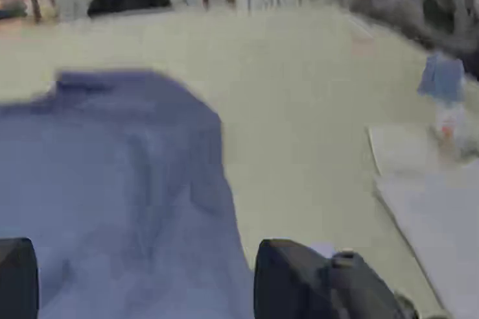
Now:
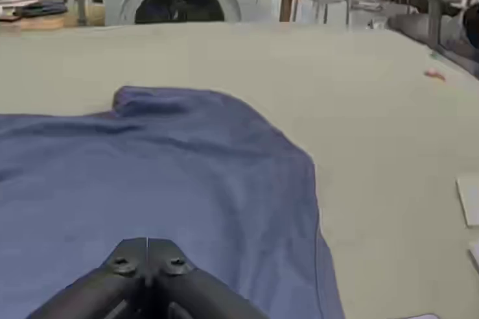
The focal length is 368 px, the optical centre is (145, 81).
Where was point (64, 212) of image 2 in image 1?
[1, 178]
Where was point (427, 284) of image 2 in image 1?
[327, 221]
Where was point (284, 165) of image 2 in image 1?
[196, 125]
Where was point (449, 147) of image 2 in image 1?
[368, 102]
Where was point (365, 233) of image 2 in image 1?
[268, 179]
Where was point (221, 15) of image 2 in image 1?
[169, 5]
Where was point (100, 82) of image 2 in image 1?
[39, 71]
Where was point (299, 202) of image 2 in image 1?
[206, 155]
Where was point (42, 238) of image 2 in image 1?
out of view
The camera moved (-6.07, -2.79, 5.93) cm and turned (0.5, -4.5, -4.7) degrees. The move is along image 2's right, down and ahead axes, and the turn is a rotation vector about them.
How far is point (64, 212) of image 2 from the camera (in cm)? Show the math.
Same point in image 1: (1, 178)
Lens distortion: too large to triangulate
Estimated depth ≈ 33.6 cm
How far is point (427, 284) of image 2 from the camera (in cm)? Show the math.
Same point in image 1: (327, 221)
Lens distortion: too large to triangulate
Estimated depth ≈ 21.9 cm
